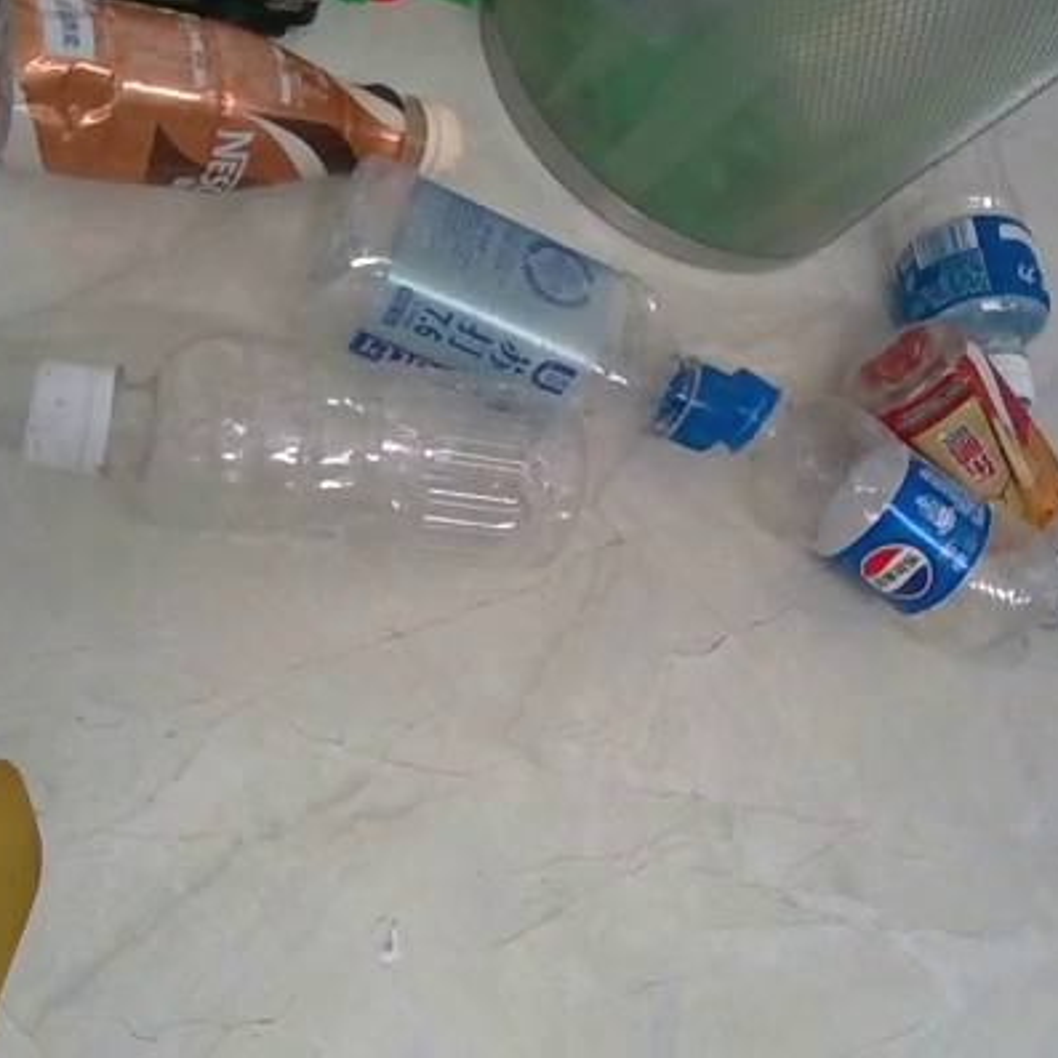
Which side of the bottle at pixel (251, 438), right or left as the camera sees it, would you poke so that it slides closer to the white cap at pixel (67, 430)?
right
To give the bottle at pixel (251, 438) more sideways clearance from the white cap at pixel (67, 430), which way should the bottle at pixel (251, 438) be slid in the image, left or right?
right
To fill a windowsill from end to end, which would you need a smaller number of, the white cap at pixel (67, 430) or the bottle at pixel (251, 438)?
the bottle
